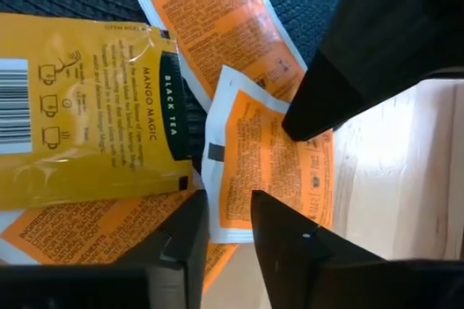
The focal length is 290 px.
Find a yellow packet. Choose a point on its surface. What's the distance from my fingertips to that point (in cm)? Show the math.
Where the fingertips would meet: at (235, 204), depth ≈ 10.9 cm
Yellow packet: at (60, 114), depth ≈ 9.2 cm
Ahead = object depth − fingertip depth = 9.2 − 10.9 = -1.7 cm
Right of the fingertips ≈ -5.8 cm
Down from the fingertips ≈ -3.2 cm
Total distance = √(ahead² + right² + down²) = √((-1.7)² + (-5.8)² + (-3.2)²) = 6.8 cm
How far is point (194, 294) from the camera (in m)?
0.072
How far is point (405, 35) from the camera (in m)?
0.090
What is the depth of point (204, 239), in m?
0.089
